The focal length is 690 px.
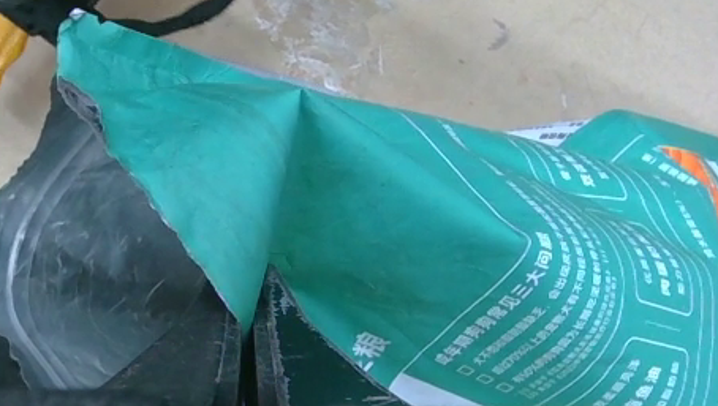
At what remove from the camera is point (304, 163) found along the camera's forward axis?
0.145m

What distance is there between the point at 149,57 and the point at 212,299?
58mm

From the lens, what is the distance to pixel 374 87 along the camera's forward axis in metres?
0.437

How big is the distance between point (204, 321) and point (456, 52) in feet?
1.192

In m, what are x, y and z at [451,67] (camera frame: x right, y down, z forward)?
(0.056, -0.085, 0.441)

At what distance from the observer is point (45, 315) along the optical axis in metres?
0.147

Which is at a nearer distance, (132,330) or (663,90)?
(132,330)

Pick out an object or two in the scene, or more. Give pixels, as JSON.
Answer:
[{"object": "teal-green pouch", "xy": [521, 264]}]

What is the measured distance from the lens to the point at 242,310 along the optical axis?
112 mm

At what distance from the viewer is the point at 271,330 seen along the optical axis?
104 mm

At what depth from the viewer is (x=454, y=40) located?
443mm

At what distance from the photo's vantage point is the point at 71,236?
0.147 m

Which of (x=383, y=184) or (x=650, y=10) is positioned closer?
(x=383, y=184)

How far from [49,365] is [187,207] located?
6.8cm

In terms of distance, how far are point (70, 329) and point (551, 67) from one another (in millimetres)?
367

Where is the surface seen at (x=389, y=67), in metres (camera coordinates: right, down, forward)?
(0.018, -0.085, 0.439)

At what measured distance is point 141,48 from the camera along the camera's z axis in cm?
14.6
